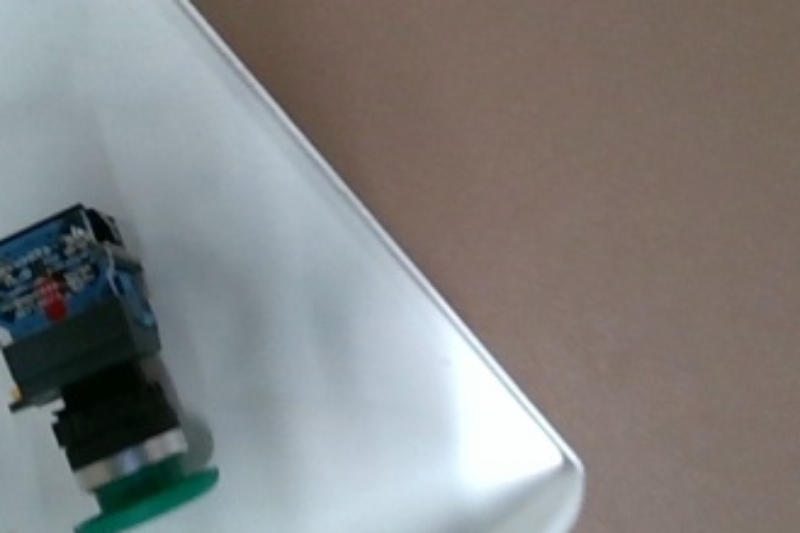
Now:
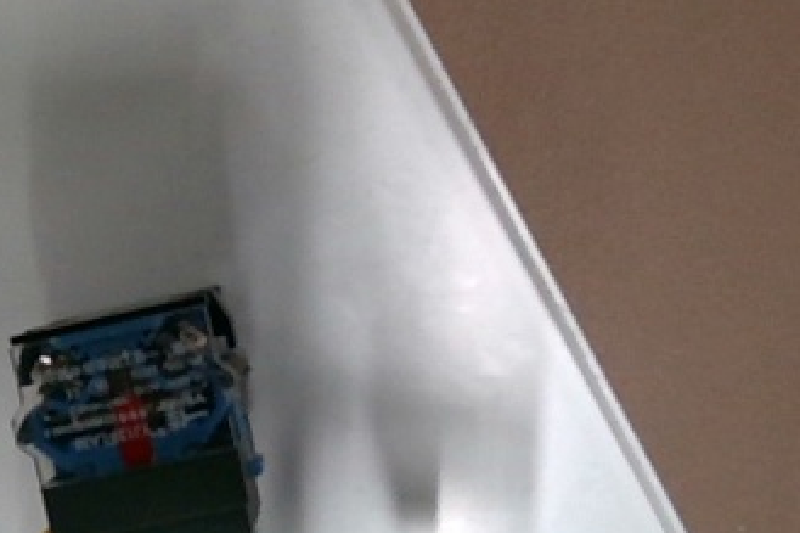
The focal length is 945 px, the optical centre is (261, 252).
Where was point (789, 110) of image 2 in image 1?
[556, 43]
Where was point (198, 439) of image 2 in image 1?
[93, 295]
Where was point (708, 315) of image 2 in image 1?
[533, 208]
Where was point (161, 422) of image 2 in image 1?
[67, 288]
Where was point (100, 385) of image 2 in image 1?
[26, 274]
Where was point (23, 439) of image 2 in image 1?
out of view
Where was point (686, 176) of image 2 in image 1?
[491, 107]
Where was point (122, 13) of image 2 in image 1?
[20, 53]
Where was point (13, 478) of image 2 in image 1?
out of view
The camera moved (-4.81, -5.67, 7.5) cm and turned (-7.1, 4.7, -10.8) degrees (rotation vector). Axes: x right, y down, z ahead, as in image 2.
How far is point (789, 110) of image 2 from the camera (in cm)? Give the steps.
Match in image 1: (556, 43)
Lens distortion: small
Without the rotation = (556, 43) rotated by (7.1, -4.7, 10.8) degrees = (526, -23)
Shift in x = 526 − 789 = -263 px
Pixels from centre = 526 − 261 = 265 px
Depth = (focal length × move right − pixels from centre × move ahead) ÷ shift = (945 × (-4.81) − 265 × 7.5) ÷ (-263) = (-4545.45 − 1987.5) ÷ (-263) = -6532.95 ÷ (-263) = 24.8 cm
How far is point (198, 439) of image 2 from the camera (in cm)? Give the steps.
Match in image 1: (93, 295)
Lens distortion: small
Without the rotation = (93, 295) rotated by (7.1, -4.7, 10.8) degrees = (17, 138)
Shift in y = 138 − 439 = -301 px
Pixels from centre = 138 − 252 = -114 px
Depth = (focal length × move down − pixels from centre × move ahead) ÷ shift = (945 × (-5.67) − (-114) × 7.5) ÷ (-301) = (-5358.15 − (-855)) ÷ (-301) = -4503.15 ÷ (-301) = 15.0 cm
